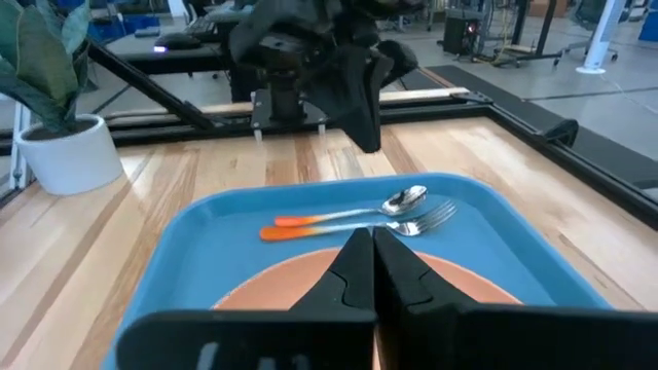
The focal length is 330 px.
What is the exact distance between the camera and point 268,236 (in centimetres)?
33.5

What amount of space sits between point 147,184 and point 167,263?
185 mm

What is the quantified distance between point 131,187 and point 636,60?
18.620 ft

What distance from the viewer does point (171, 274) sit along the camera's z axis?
28.6 centimetres

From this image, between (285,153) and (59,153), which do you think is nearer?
(59,153)

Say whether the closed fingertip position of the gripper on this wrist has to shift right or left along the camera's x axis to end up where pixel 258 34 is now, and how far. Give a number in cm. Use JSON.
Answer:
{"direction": "left", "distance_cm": 5.9}

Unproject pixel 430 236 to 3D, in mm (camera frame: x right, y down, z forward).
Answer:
(99, 48, 332)

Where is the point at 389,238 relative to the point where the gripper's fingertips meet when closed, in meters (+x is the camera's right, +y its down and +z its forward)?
(0.006, -0.004, -0.014)

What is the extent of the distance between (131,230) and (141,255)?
4.8 cm

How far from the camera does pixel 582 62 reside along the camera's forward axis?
161.96 inches

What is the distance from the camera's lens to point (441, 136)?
527 millimetres

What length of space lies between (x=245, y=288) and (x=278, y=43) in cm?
17.7

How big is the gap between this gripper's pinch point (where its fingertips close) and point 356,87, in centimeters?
16.2

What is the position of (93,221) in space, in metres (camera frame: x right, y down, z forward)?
(-0.262, 0.037, 0.365)

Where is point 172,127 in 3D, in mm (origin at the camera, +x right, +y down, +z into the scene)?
(-257, -98, 541)

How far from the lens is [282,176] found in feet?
1.439

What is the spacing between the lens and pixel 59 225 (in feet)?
1.184

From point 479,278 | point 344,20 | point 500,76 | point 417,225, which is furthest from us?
point 500,76

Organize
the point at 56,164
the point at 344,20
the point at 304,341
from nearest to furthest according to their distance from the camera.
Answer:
1. the point at 304,341
2. the point at 344,20
3. the point at 56,164

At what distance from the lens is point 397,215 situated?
1.193 feet

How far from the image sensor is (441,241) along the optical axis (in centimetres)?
32.6

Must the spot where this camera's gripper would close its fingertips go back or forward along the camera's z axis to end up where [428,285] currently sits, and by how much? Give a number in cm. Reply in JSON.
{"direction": "back", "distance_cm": 4.2}

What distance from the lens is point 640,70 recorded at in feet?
12.215

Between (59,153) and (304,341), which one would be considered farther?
(59,153)

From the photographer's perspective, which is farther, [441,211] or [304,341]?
[441,211]

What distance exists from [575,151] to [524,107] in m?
2.912

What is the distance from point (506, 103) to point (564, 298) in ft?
10.517
